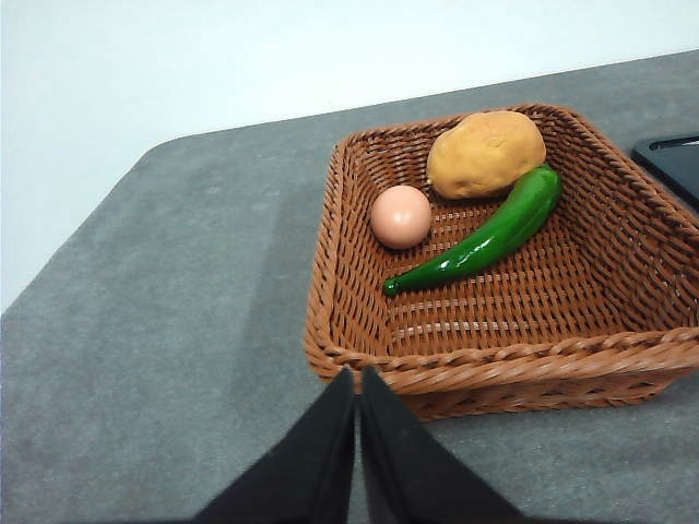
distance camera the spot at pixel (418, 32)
About 64.8 centimetres from the camera.
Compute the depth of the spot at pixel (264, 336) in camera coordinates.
That's 32.5 centimetres.
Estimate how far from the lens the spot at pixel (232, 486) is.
That's 7.5 centimetres.
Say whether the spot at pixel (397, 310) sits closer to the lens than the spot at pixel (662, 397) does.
No
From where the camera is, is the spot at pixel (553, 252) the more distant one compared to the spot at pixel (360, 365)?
Yes
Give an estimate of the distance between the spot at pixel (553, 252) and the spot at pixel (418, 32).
It comes to 43.2 centimetres.
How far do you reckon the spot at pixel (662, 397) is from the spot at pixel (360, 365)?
The distance is about 15.2 centimetres.
